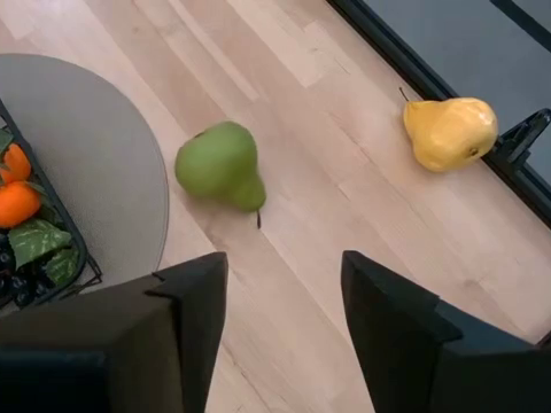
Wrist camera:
To centre the yellow pear at <450, 132>, which direction would be counterproductive to pan, right or left?
Answer:
left
If the image were flipped left-to-right, on which side of the yellow pear at <450, 132> would the green pear at <220, 168> be, left or right?
Answer:
right
